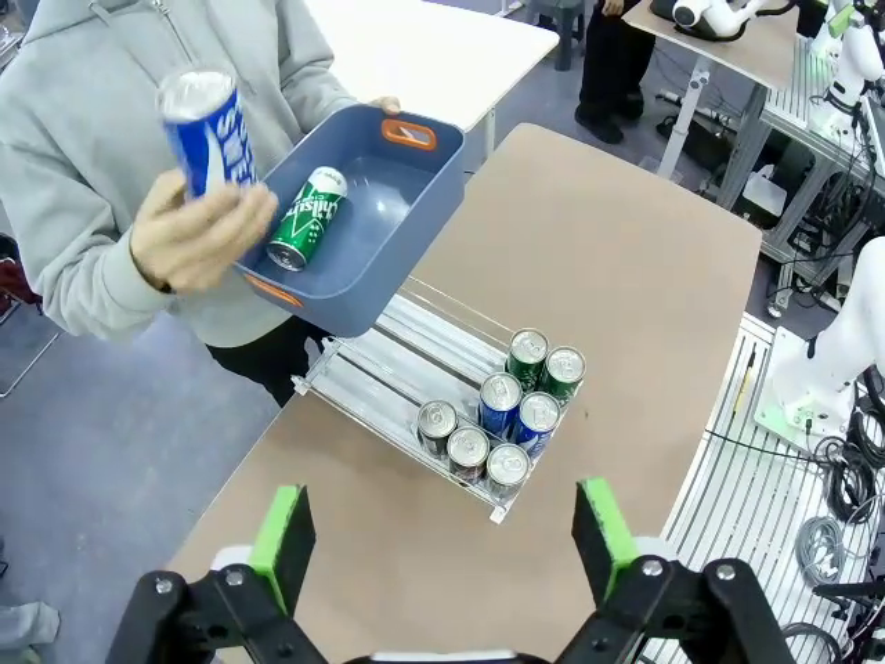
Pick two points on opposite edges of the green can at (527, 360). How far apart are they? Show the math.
Real size ≈ 4.7 cm
Edge pixels: (508, 355), (542, 364)
Size in pixels = √((542 - 508)² + (364 - 355)²) = 35 px
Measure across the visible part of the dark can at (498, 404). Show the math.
Real size ≈ 4.8 cm
Edge pixels: (480, 399), (517, 410)
Size in pixels = √((517 - 480)² + (410 - 399)²) = 39 px
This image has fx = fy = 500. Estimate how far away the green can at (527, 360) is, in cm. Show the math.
Depth = focal length · real size / size in pixels = 500 · 4.7 / 35 = 67.1 cm
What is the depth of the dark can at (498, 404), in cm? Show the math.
Depth = focal length · real size / size in pixels = 500 · 4.8 / 39 = 61.5 cm
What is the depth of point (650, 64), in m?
2.719
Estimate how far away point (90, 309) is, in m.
0.423
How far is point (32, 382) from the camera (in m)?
1.768
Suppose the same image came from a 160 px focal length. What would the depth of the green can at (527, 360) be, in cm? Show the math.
Depth = focal length · real size / size in pixels = 160 · 4.7 / 35 = 21.5 cm
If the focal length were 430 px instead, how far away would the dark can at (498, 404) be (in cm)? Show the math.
Depth = focal length · real size / size in pixels = 430 · 4.8 / 39 = 52.9 cm
